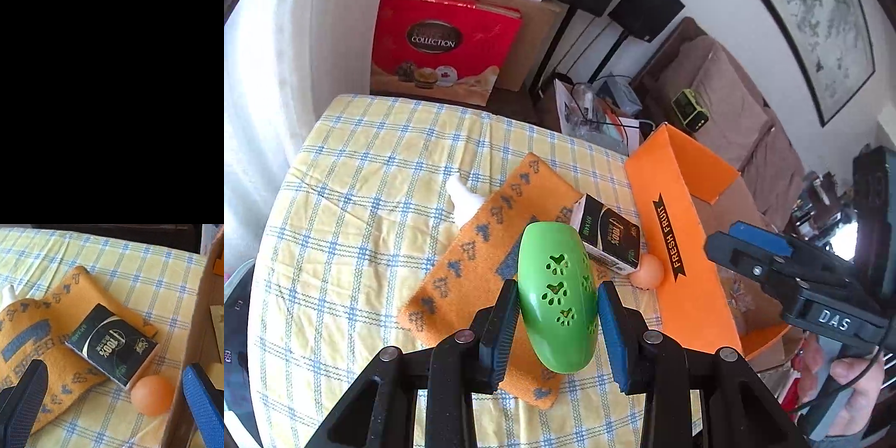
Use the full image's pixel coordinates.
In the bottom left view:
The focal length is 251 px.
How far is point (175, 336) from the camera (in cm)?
25.6
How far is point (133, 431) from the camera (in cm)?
20.7
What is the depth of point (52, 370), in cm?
22.0
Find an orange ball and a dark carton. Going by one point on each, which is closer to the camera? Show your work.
Orange ball: at (152, 394), depth ≈ 19.6 cm
Dark carton: at (117, 350), depth ≈ 21.8 cm
Depths: 19.6 < 21.8
Closer: orange ball
